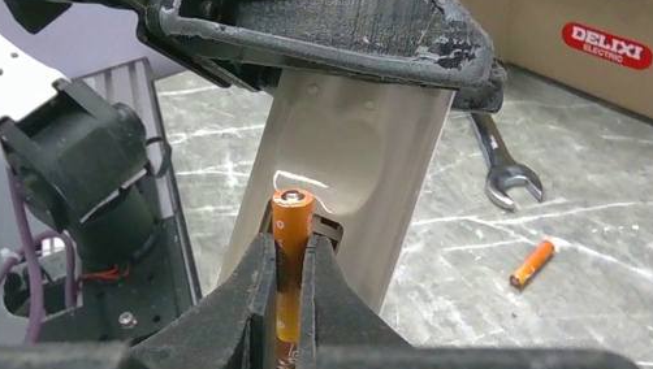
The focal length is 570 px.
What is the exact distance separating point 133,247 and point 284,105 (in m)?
0.325

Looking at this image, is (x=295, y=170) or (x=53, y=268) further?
(x=53, y=268)

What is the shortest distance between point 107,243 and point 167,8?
0.324 m

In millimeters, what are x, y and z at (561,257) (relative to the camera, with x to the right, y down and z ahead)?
(172, 54, 416)

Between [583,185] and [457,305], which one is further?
[583,185]

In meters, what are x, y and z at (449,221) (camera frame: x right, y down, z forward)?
(0.098, 0.029, 0.453)

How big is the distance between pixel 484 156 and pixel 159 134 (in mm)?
322

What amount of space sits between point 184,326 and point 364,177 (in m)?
0.075

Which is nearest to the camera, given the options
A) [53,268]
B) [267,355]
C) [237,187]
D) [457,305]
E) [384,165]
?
[267,355]

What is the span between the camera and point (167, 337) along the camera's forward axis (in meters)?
0.083

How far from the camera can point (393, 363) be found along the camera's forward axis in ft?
0.108

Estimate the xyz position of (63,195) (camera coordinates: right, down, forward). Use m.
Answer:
(-0.170, 0.007, 0.359)

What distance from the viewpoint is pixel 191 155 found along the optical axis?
0.555 metres

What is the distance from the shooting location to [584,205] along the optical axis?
1.463 ft

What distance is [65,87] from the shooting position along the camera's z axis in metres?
0.376

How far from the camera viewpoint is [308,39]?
0.476 ft

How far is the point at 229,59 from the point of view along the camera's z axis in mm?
153

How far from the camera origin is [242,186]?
51.3cm

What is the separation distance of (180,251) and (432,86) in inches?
14.21

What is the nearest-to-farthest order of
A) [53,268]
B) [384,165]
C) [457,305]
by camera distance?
[384,165] < [457,305] < [53,268]

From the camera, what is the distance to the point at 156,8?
0.470 ft

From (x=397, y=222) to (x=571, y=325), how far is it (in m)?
0.281

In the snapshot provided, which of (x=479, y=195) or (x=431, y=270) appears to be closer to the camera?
(x=431, y=270)
